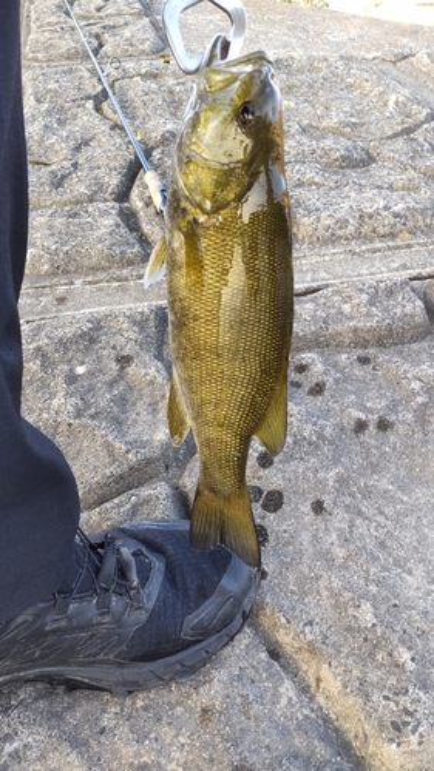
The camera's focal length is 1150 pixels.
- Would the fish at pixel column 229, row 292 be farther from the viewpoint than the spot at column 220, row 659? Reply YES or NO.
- NO
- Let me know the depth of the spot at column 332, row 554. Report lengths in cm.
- 95.6 cm
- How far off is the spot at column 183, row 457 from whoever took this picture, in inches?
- 41.9 in
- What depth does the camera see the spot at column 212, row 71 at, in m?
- 0.759 m
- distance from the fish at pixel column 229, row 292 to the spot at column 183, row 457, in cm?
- 33.0 cm
